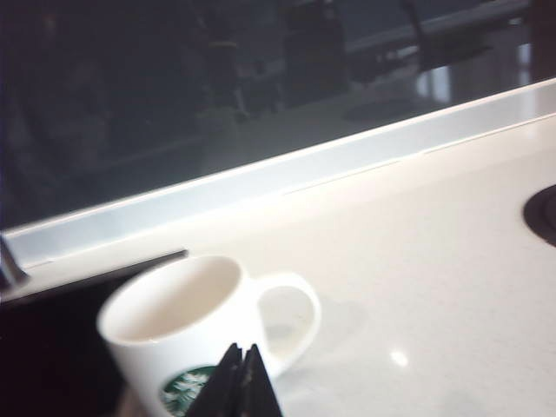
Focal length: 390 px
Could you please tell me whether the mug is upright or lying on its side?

Upright, slightly tilted in view

Find the distance between the spot at pixel (354, 115) and the spot at pixel (42, 299). I need it in centimeters.

roughly 48.5 cm

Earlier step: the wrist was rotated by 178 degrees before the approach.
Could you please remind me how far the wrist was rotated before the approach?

178 degrees

If you measured from the camera, would the spot at pixel (156, 23) or the spot at pixel (494, 268) be closer?

the spot at pixel (494, 268)

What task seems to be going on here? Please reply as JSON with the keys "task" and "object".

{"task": "reaching for or handling a mug", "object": "mug"}

I'd like the distance from the camera to the handle at (296, 308). I need it in centimeters.

roughly 34.0 cm

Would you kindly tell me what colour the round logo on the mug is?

The round logo on the mug is green with white details.

